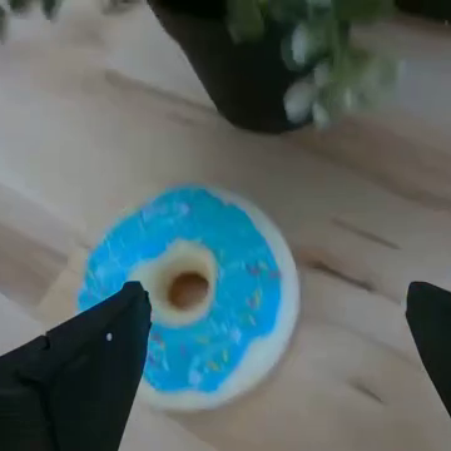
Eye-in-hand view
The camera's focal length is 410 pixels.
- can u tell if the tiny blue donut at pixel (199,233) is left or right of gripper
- The tiny blue donut at pixel (199,233)? left.
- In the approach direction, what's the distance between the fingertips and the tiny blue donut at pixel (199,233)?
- Something like 4 cm.
